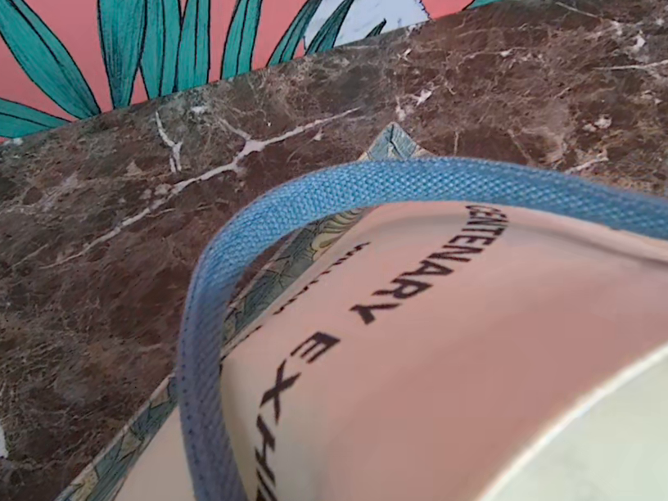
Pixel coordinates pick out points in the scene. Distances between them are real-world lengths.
A straight line from the spot at pixel <321, 13> to the spot at pixel <192, 158> would be 17.7 centimeters long.
The spot at pixel <74, 165> has a depth from the camera of 48.8 centimeters.
Of the spot at pixel <192, 158> and the spot at pixel <56, 425>, the one in front from the camera's view is the spot at pixel <56, 425>.
The spot at pixel <126, 77> appears at a camera distance of 50.0 centimeters.
